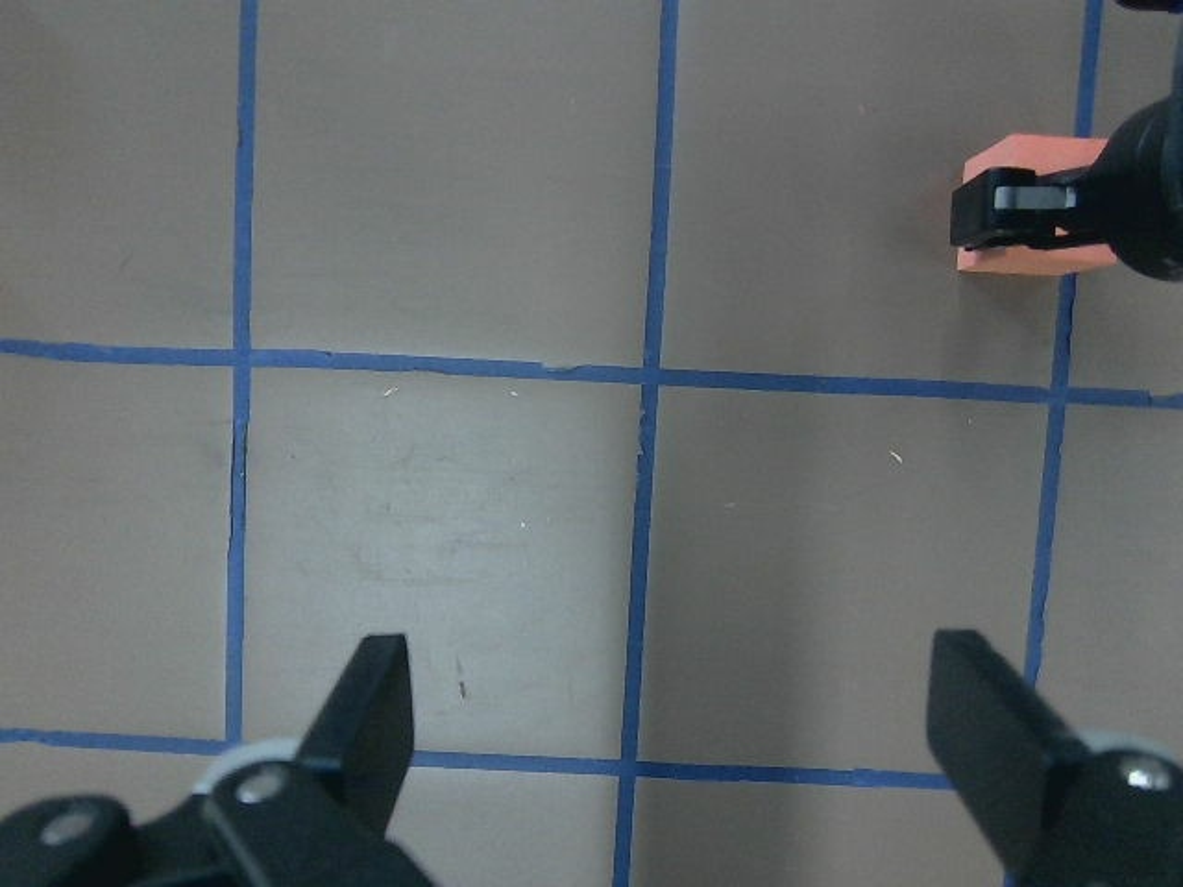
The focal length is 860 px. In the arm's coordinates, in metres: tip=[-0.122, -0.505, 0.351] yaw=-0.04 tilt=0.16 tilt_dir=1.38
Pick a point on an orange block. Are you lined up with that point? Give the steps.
Orange block: at (1032, 152)
Spot straight below the gripper: (626, 474)
Error right in the picture ≈ 0.208 m
Error up in the picture ≈ 0.168 m
Picture right, in the arm's axes = (cos(yaw), sin(yaw)) = (cos(-0.04), sin(-0.04)) = (0.999, -0.040)
Picture up, in the arm's axes = (-sin(yaw), cos(yaw)) = (0.040, 0.999)
Move = error right · picture right + error up · picture up = 0.208 · (0.999, -0.040) + 0.168 · (0.040, 0.999) = (0.215, 0.160) m
New position = tip + move = (-0.122, -0.505) + (0.215, 0.160) = (0.093, -0.345) m
Distance to move = √(0.215² + 0.160²) = 0.268 m
Lined up (within 0.02 m)? 0.268 ≥ 0.02, so no
